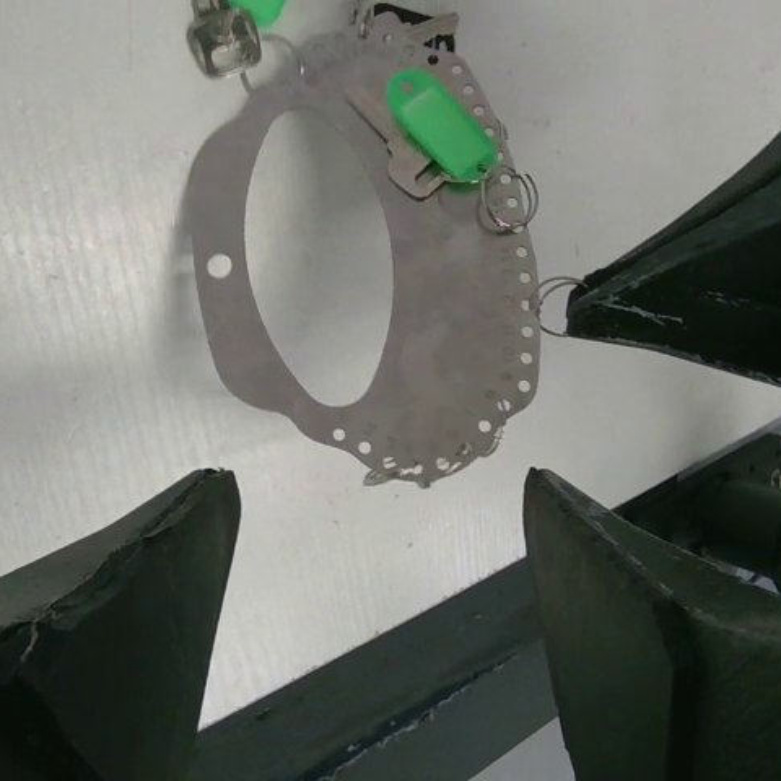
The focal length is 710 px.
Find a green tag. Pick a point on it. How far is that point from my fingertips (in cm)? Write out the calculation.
Where the fingertips would meet: pixel (377, 485), depth ≈ 14.9 cm
Green tag: pixel (453, 139), depth ≈ 24.1 cm
Ahead = object depth − fingertip depth = 24.1 − 14.9 = 9.2 cm
Right of the fingertips ≈ 2.5 cm
Down from the fingertips ≈ -10.7 cm
Straight-line distance = √(ahead² + right² + down²) = √(9.2² + 2.5² + (-10.7)²) = 14.3 cm
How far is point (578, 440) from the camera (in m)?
0.424
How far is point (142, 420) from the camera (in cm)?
26.9
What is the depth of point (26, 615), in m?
0.072
